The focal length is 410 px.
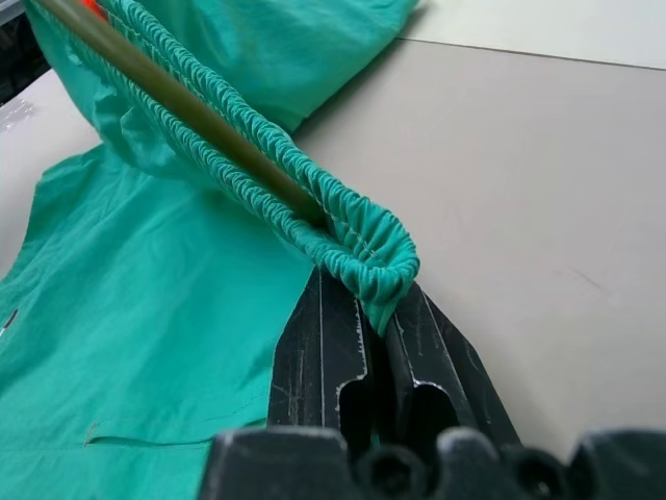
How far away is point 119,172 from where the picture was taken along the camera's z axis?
303 mm

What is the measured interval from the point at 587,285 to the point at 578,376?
33 millimetres

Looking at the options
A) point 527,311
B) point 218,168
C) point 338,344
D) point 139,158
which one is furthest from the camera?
point 139,158

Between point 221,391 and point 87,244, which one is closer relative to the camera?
point 221,391

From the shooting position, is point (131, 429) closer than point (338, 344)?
No

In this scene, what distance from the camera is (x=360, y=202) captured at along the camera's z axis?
77 millimetres

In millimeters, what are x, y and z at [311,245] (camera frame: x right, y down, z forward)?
(-3, 0, 79)

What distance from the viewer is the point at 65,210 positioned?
0.975ft

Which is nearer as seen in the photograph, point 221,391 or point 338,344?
point 338,344

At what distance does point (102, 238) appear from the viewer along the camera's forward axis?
0.827 ft

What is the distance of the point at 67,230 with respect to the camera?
0.283m

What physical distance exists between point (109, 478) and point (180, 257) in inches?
4.19

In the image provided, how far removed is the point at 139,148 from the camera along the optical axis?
224 millimetres

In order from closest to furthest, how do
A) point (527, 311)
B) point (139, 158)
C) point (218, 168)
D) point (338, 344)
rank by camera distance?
point (338, 344) → point (218, 168) → point (527, 311) → point (139, 158)

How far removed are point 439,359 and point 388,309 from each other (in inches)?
0.44

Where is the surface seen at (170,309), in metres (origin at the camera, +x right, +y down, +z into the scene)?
(-0.075, 0.030, 0.195)

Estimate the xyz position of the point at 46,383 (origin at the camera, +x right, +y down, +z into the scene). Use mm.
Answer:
(-151, 73, 217)

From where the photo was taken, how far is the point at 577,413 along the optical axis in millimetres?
120

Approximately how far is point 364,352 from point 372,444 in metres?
0.014

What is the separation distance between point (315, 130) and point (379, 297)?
20.3 centimetres

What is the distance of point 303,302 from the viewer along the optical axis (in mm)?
70

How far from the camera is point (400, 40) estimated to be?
0.291 m

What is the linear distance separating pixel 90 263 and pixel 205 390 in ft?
0.447
